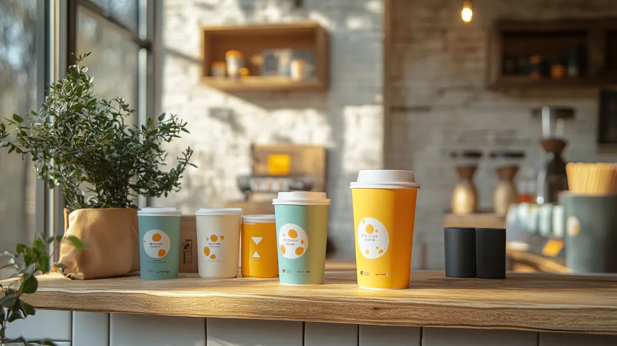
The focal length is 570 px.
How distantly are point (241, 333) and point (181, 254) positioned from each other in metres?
0.28

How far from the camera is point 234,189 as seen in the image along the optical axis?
3.93 meters

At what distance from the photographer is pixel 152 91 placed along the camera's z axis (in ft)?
13.3

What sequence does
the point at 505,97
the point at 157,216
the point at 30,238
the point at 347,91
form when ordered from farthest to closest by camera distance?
the point at 505,97 > the point at 347,91 > the point at 30,238 > the point at 157,216

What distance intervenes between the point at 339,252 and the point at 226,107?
1266mm

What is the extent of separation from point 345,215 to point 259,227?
274cm

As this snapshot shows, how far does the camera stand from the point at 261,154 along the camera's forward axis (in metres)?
3.90

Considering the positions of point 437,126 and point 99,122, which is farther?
point 437,126

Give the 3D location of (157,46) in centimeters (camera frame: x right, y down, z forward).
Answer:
(-108, -90, 407)

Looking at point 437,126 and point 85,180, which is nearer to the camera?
point 85,180

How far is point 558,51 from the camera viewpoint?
443cm

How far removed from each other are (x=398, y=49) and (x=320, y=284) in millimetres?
3955

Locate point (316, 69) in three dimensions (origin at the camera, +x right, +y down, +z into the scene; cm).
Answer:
(5, -67, 368)

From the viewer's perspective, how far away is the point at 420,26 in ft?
15.4

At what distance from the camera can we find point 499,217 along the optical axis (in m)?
3.99

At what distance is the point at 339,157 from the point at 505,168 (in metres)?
1.25

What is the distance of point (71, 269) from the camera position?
3.67 ft

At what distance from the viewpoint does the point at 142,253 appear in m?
1.12

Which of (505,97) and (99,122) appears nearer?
(99,122)

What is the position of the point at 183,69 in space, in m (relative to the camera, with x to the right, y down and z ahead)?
(-0.88, -0.73, 4.02)

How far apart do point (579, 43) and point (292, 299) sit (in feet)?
14.0

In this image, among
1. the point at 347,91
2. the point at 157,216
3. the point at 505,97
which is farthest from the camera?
the point at 505,97

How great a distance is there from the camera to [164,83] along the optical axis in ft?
13.3
